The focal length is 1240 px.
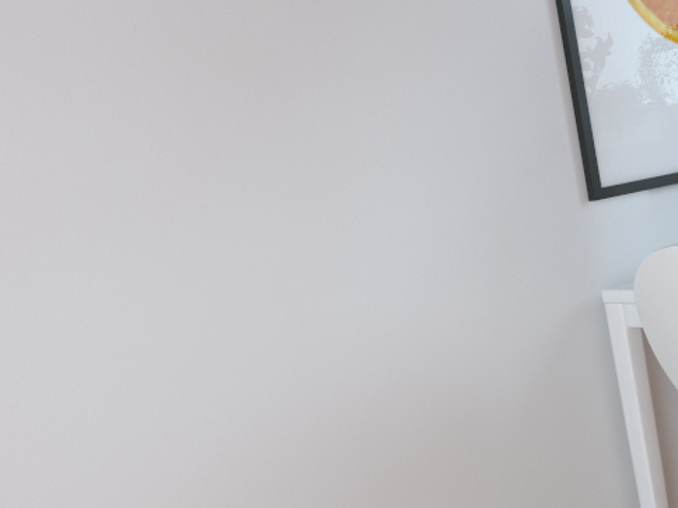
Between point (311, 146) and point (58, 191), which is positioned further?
point (311, 146)

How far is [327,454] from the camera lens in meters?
2.03

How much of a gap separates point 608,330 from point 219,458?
0.83 meters

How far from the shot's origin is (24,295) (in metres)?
1.76

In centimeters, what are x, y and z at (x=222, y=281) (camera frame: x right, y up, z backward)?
(-18, -4, -193)

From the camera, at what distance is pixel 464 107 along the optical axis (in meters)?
2.19

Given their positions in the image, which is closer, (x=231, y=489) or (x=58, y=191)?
(x=58, y=191)

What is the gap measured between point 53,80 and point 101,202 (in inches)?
7.6

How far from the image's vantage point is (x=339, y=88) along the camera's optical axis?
205cm

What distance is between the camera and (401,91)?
6.96 feet

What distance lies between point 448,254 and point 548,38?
47 centimetres

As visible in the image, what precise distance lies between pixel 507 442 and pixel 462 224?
391 mm

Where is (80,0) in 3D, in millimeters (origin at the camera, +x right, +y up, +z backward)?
(-385, 377, -1812)

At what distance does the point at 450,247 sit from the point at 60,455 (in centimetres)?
76

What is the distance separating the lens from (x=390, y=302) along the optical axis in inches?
82.5

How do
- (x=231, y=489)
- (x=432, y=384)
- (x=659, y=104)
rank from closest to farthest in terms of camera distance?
1. (x=231, y=489)
2. (x=432, y=384)
3. (x=659, y=104)

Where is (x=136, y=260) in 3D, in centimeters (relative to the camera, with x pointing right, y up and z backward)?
(-30, -1, -185)

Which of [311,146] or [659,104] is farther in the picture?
[659,104]

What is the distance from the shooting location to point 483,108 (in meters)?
2.22

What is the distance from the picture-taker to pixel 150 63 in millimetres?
1872

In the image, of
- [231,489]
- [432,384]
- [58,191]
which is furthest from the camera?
[432,384]

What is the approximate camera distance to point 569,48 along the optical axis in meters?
2.31

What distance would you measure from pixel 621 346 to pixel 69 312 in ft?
3.40
